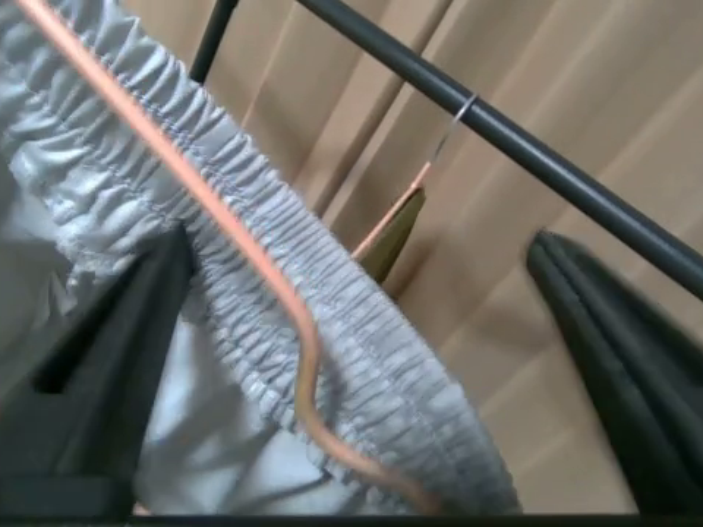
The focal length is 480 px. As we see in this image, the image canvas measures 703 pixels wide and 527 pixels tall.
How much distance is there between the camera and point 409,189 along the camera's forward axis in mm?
569

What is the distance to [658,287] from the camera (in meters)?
0.51

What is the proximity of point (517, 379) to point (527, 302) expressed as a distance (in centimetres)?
10.6

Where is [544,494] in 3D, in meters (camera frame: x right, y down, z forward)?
(0.253, 0.305, 0.642)

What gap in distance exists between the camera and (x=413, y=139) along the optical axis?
1.835 ft

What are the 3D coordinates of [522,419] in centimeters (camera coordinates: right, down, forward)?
(21.6, 19.8, 61.9)

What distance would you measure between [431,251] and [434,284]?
0.04 metres

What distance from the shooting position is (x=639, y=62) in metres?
0.43

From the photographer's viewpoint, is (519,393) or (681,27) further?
(519,393)

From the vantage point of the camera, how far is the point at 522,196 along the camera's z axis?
1.718ft

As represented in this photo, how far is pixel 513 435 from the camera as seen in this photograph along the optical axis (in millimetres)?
635

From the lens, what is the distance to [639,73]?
1.426 ft

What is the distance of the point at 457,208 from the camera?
0.56 meters

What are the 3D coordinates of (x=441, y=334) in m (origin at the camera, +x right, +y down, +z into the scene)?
(0.117, 0.093, 0.634)

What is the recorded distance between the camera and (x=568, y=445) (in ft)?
1.97

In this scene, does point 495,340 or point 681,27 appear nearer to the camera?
point 681,27

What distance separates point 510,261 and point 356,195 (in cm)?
20.8

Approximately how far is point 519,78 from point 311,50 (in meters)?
0.25

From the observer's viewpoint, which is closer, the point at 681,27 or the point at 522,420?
the point at 681,27

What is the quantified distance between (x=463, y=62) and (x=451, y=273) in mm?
239

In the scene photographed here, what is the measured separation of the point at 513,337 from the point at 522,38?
0.33 m
